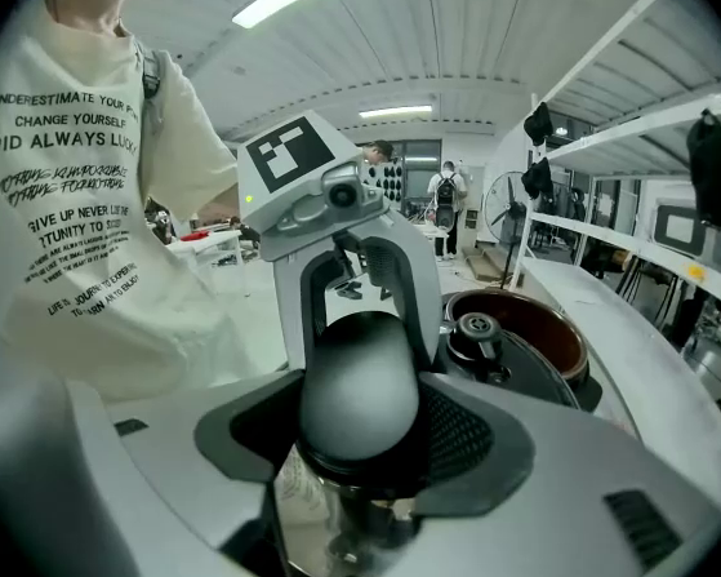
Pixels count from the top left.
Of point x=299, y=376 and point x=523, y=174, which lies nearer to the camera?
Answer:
point x=299, y=376
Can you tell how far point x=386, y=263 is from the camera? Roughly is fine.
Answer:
15 cm
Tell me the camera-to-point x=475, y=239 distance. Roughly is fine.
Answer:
380 cm
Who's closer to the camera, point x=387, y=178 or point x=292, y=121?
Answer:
point x=292, y=121
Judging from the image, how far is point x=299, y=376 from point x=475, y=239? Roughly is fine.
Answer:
462 cm
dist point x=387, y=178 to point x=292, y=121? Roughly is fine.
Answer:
506 cm
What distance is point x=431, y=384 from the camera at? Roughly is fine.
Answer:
7 cm
